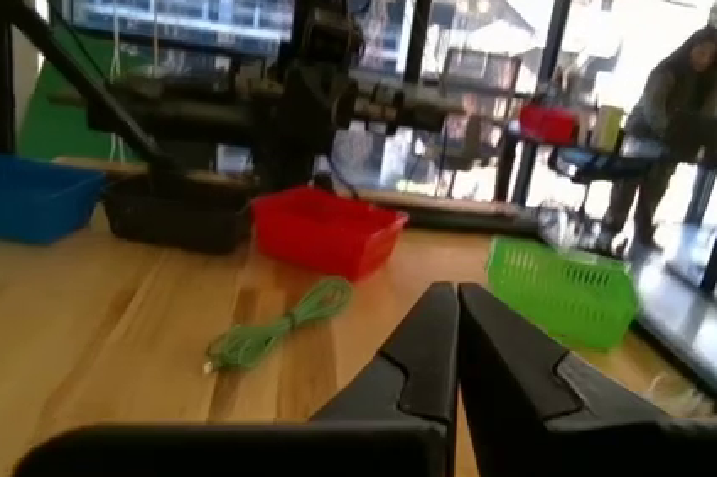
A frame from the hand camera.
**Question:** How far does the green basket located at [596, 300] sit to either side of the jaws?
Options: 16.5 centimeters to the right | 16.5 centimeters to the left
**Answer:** 16.5 centimeters to the right

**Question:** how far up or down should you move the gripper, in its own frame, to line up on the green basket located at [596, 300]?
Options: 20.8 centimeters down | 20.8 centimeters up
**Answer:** 20.8 centimeters down

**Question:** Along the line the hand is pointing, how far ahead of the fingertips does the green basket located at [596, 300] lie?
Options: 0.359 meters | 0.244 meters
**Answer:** 0.359 meters

